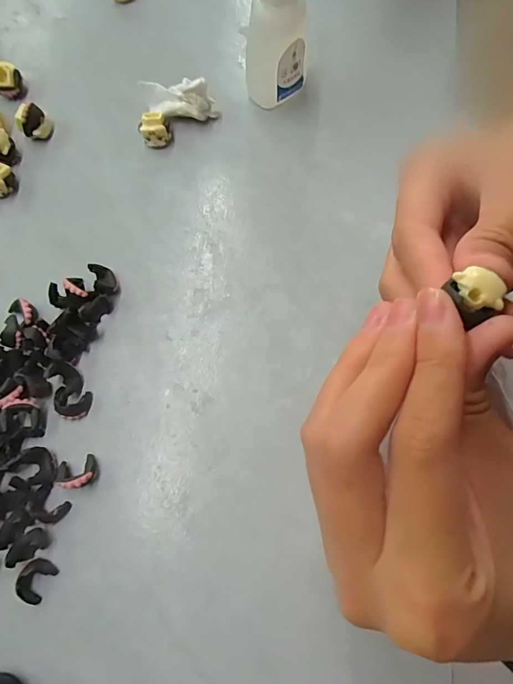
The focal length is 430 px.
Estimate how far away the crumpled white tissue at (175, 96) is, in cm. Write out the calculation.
Edge pixels: (148, 105), (214, 99)
True size ≈ 3.6 cm
Apparent size = √((214 − 148)² + (105 − 99)²) = 66 px
Distance from the camera = focal length × true size / apparent size = 430 × 3.6 / 66 = 23.5 cm
